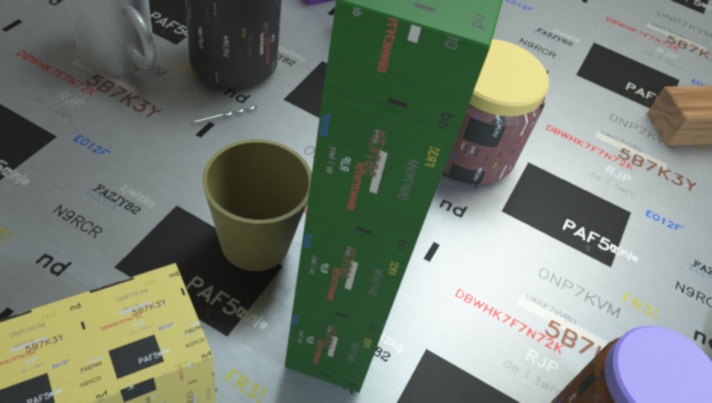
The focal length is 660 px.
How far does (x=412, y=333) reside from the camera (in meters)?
0.49

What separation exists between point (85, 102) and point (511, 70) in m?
0.37

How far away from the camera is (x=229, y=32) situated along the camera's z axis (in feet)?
1.88

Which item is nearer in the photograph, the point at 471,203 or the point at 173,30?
the point at 471,203

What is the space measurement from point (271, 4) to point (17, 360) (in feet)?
1.17

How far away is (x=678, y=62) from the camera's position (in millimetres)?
761

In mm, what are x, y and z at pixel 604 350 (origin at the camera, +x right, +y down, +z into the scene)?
(151, 91, 403)

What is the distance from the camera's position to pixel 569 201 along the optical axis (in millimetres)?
601

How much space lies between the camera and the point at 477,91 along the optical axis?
52.4cm

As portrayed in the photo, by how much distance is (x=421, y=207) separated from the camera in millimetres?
297

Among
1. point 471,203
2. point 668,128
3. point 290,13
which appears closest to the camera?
point 471,203

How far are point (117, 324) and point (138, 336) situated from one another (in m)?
0.01

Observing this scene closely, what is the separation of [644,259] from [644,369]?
0.22 metres

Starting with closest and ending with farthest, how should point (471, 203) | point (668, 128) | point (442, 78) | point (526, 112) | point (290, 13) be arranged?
point (442, 78)
point (526, 112)
point (471, 203)
point (668, 128)
point (290, 13)

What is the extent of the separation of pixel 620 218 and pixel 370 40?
435mm

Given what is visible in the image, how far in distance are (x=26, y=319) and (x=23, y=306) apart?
12.4 cm

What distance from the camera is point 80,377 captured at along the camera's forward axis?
339 millimetres

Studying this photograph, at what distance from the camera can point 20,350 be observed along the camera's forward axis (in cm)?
34.3

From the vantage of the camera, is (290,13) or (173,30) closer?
(173,30)

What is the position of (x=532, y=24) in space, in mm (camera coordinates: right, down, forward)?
(204, -204, 766)

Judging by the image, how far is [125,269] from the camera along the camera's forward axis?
0.49 metres

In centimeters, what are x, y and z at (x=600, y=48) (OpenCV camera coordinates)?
(27.9, -17.5, 75.6)

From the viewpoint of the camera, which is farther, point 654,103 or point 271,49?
point 654,103
